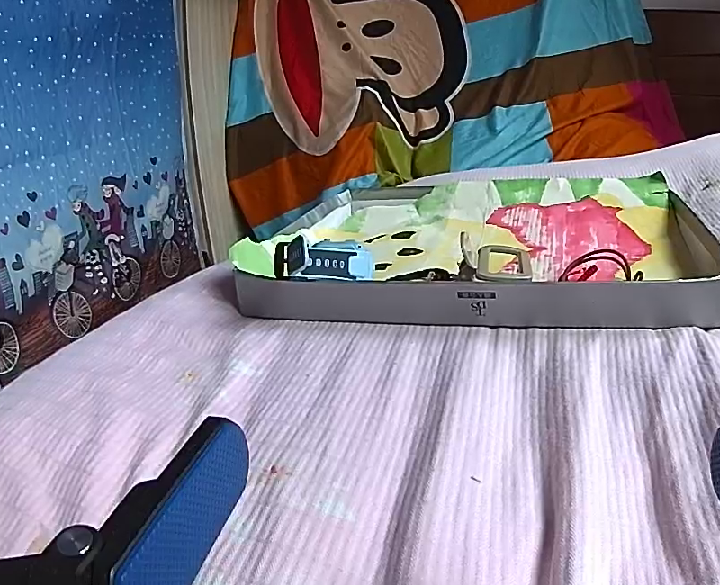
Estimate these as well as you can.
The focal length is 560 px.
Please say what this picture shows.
A gripper's blue-padded fingers are in front of a shallow grey box with a painted-looking lining and a few small items in it, resting on a pink striped cover, with a cartoon monkey cloth and a blue illustrated curtain or panel behind.
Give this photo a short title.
Small Items in a Shallow Box
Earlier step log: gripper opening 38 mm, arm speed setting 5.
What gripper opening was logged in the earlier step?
38 mm
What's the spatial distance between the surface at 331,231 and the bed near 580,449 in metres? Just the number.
0.380
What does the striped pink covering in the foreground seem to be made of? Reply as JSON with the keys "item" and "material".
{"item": "striped pink covering", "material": "fabric"}
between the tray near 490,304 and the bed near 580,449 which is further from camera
tray
